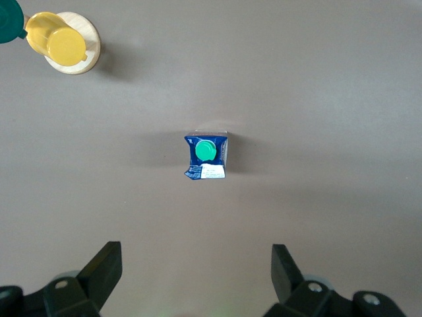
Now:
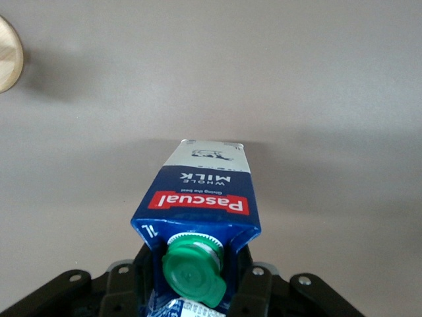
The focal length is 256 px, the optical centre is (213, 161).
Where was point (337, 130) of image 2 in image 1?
[321, 109]
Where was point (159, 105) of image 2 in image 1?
[194, 86]
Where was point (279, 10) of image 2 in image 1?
[282, 22]
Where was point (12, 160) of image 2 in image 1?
[85, 122]
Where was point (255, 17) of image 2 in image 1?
[265, 26]
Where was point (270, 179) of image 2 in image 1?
[271, 143]
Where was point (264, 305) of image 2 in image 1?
on the gripper
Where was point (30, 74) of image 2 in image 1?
[103, 60]
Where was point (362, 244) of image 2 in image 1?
[337, 194]
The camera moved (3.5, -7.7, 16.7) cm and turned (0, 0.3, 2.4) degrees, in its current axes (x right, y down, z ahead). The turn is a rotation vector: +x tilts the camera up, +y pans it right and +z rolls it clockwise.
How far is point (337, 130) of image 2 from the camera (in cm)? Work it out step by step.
In image 1: (321, 109)
Lens distortion: small
With the camera's turn undone = (321, 109) rotated by (0, -0.3, -2.4) degrees = (317, 105)
Shift in y = 105 − 130 = -25 px
Pixels from centre = 105 − 161 = -56 px
Depth = (focal length × move down − pixels from centre × move ahead) ÷ shift = (256 × (-7.7) − (-56) × 16.7) ÷ (-25) = (-1971.2 − (-935.2)) ÷ (-25) = -1036 ÷ (-25) = 41.4 cm
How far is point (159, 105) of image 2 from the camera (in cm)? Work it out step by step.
In image 1: (194, 86)
Lens distortion: small
With the camera's turn undone = (194, 86) rotated by (0, -0.3, -2.4) degrees = (190, 87)
Shift in x = 190 − 159 = 31 px
Pixels from centre = 190 − 213 = -23 px
Depth = (focal length × move right − pixels from centre × move ahead) ÷ shift = (256 × 3.5 − (-23) × 16.7) ÷ 31 = (896 − (-384.1)) ÷ 31 = 1280.1 ÷ 31 = 41.3 cm
